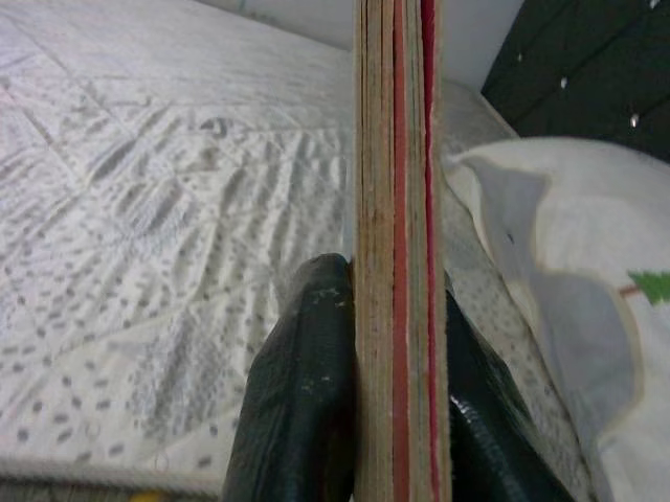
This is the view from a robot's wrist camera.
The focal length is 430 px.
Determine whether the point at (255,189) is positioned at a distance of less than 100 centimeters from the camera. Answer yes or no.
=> yes
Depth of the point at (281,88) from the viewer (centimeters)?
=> Close to 85.8 centimeters.
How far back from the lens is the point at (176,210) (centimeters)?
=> Maybe 45.8 centimeters.
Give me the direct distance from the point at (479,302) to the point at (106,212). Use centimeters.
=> Approximately 41.5 centimeters.
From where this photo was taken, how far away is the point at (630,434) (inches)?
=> About 12.1 inches.
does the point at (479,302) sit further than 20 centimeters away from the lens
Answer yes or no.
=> yes
